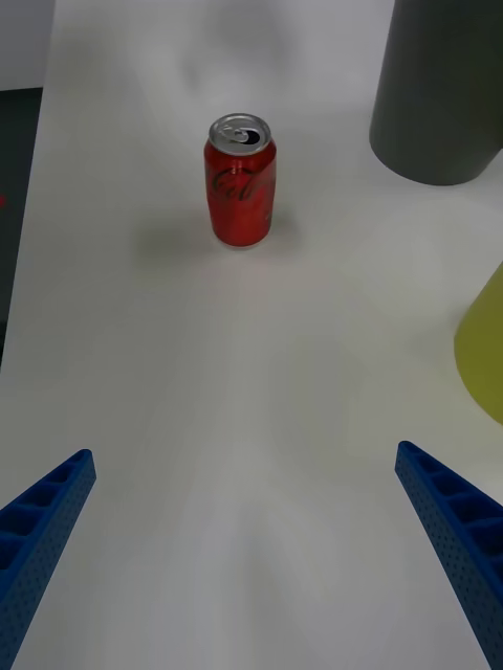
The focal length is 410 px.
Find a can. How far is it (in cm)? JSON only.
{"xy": [240, 161], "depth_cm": 35.5}
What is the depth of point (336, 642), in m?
0.292
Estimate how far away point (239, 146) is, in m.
0.356
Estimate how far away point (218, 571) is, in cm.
30.9
